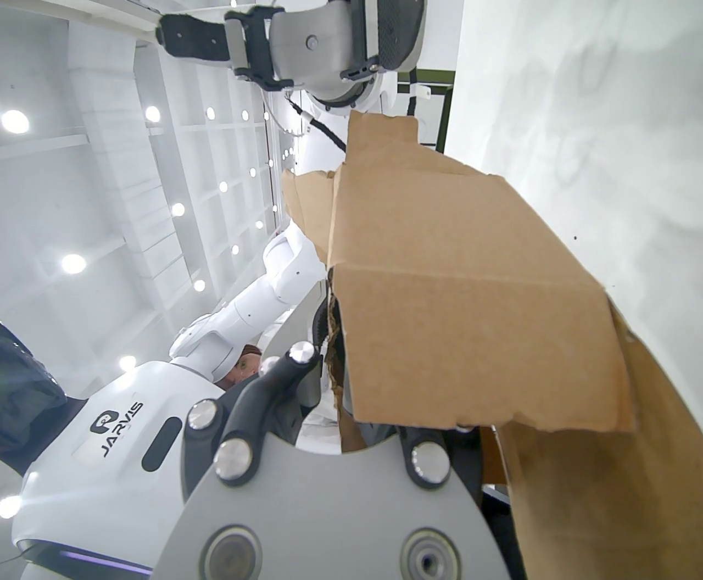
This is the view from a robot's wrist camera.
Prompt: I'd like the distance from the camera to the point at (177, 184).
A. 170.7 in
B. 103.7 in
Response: A. 170.7 in

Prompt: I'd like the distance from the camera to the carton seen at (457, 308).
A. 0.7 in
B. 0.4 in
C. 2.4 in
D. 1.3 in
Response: C. 2.4 in

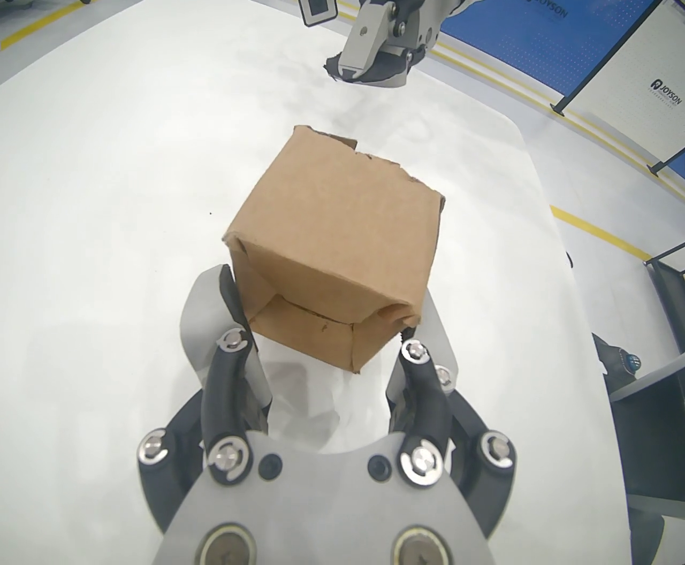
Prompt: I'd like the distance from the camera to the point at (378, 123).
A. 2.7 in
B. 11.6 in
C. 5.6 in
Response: B. 11.6 in

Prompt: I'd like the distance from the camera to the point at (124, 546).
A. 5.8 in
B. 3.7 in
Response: B. 3.7 in

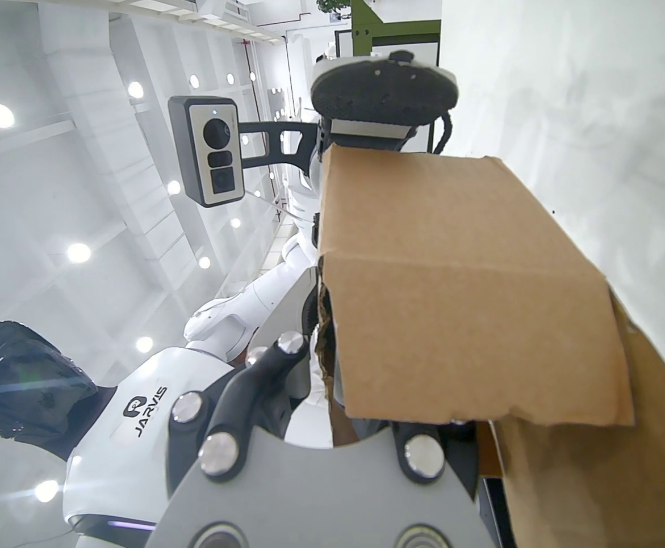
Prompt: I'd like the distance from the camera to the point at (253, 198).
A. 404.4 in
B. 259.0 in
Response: B. 259.0 in

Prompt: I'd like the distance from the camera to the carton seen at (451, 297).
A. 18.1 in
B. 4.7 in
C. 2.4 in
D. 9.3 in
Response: C. 2.4 in

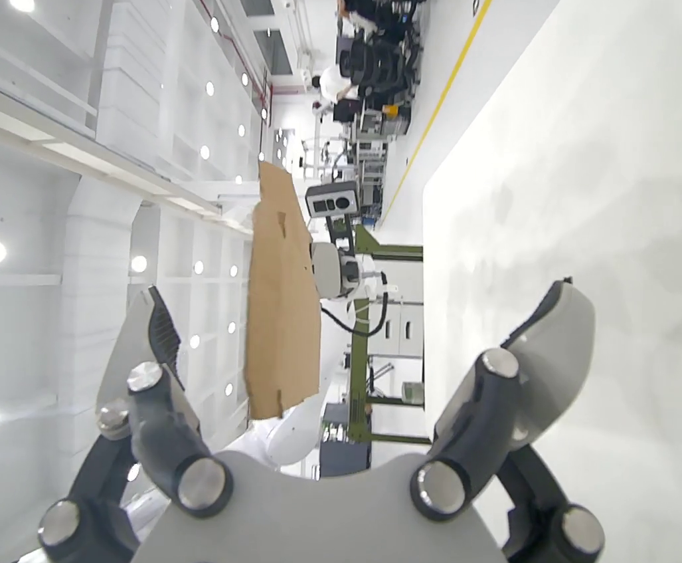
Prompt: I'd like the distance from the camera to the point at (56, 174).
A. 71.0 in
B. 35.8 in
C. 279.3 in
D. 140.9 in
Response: D. 140.9 in

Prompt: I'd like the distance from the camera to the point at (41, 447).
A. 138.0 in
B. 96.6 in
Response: A. 138.0 in

